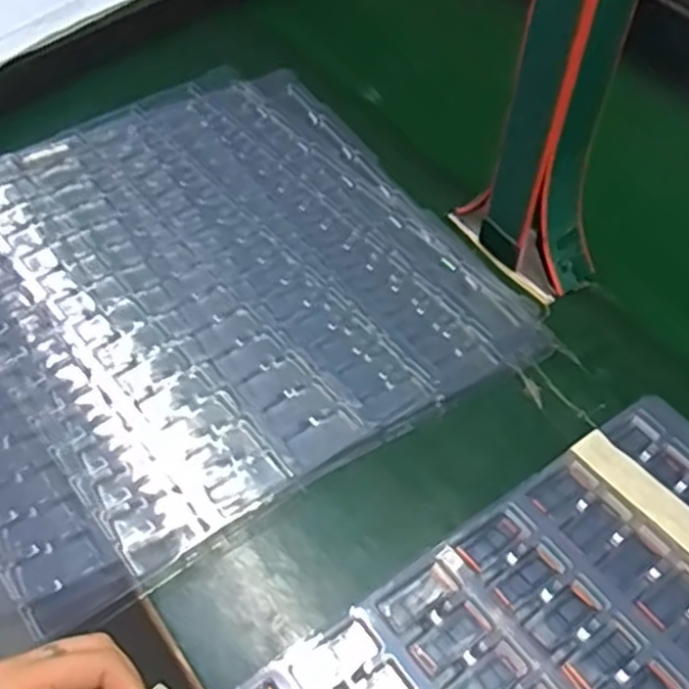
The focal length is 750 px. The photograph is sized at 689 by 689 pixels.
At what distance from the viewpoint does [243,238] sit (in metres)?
0.586

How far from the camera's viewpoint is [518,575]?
408 millimetres

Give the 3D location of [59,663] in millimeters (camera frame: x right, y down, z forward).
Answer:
(-131, 147, 336)

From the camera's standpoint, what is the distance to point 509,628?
0.388 meters

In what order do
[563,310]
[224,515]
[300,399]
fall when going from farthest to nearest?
[563,310] > [300,399] > [224,515]

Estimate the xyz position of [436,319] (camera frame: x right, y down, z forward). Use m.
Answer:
(0.065, -0.016, 0.529)

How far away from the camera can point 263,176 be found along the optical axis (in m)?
0.634

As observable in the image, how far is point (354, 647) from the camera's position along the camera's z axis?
381mm

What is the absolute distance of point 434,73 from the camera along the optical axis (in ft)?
5.984

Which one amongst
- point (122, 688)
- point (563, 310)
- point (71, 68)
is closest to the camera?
point (122, 688)

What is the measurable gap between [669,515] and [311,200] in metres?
0.357

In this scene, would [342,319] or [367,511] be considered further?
[342,319]

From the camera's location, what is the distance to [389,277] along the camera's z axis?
558 millimetres

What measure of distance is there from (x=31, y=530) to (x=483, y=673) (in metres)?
0.266

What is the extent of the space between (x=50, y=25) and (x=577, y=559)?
66.6 cm

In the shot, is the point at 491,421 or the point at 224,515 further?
the point at 491,421

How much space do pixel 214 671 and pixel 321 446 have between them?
14.8cm

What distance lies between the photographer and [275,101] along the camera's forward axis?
0.705 metres

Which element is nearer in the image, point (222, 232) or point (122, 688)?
point (122, 688)

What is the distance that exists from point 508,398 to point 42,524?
300mm

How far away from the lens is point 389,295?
0.546 metres

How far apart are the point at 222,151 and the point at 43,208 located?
0.506 ft

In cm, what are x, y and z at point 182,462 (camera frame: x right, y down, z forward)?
(-9.8, 7.3, 45.4)
